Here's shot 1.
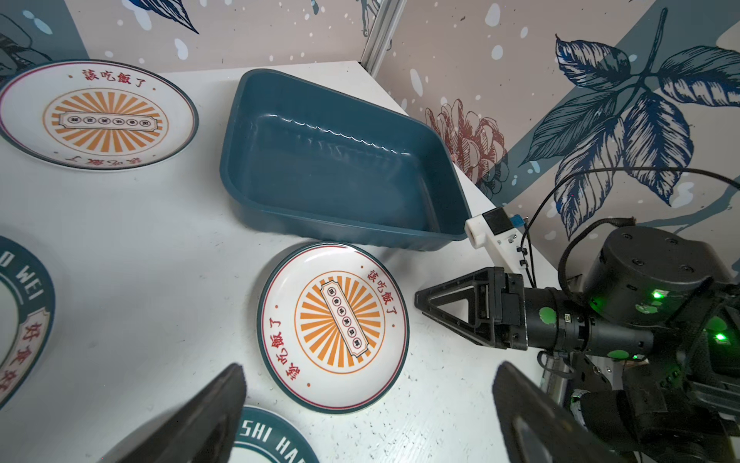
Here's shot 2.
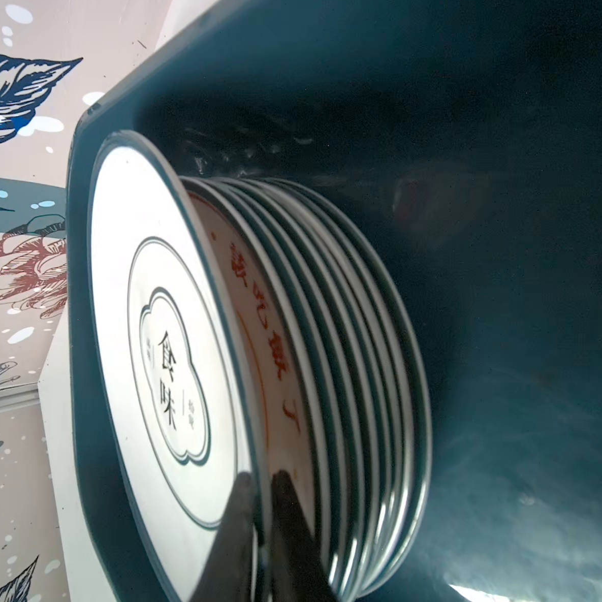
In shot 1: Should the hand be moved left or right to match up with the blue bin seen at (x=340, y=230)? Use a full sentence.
With respect to the fingers, the blue bin seen at (x=340, y=230) is located on the left.
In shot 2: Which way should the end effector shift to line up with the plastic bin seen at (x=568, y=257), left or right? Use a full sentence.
Relative to the end effector, the plastic bin seen at (x=568, y=257) falls on the right.
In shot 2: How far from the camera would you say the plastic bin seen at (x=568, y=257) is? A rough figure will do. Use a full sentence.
The plastic bin seen at (x=568, y=257) has a depth from the camera of 93 mm.
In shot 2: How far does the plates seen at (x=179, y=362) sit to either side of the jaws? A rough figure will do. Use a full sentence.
The lateral move that lines the hand up with the plates seen at (x=179, y=362) is 33 mm to the left.
